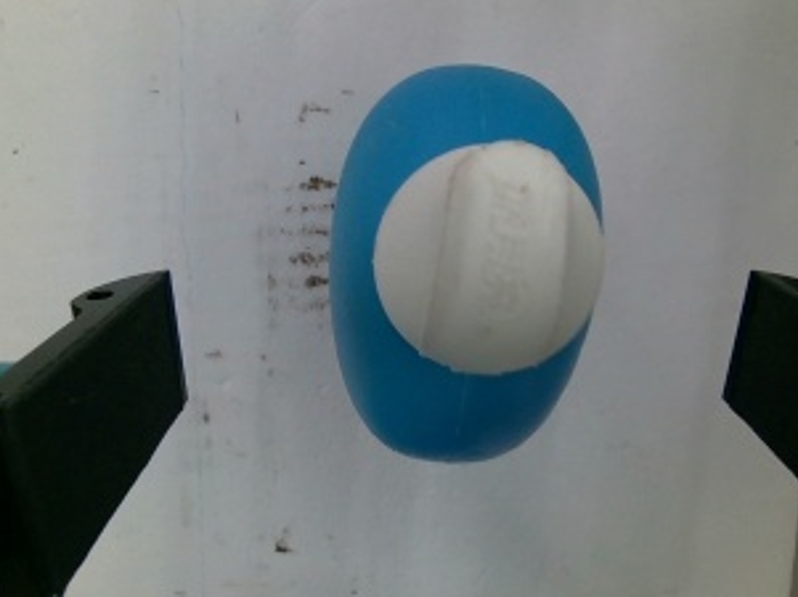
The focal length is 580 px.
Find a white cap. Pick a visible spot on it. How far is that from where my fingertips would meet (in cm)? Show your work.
Where the fingertips would meet: pixel (452, 316), depth ≈ 11.4 cm
White cap: pixel (486, 261), depth ≈ 7.4 cm
Ahead = object depth - fingertip depth = 7.4 - 11.4 = -4.0 cm
Right of the fingertips ≈ 0.1 cm
Down from the fingertips ≈ -1.0 cm
Straight-line distance = √(ahead² + right² + down²) = √((-4.0)² + 0.1² + (-1.0)²) = 4.1 cm
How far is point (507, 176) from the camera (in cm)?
7.2
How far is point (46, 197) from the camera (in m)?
0.268
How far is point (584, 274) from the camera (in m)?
0.078
